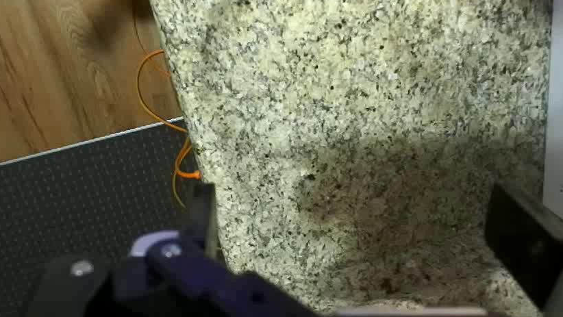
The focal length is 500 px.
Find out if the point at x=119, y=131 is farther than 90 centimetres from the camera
Yes
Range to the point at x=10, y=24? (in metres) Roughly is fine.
Approximately 1.27 metres
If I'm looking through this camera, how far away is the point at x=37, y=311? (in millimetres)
Approximately 93 millimetres
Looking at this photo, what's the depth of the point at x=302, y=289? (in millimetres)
Approximately 697 millimetres
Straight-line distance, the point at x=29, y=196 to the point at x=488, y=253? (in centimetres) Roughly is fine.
Approximately 128 centimetres
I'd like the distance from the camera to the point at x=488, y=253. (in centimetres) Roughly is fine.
Approximately 69 centimetres
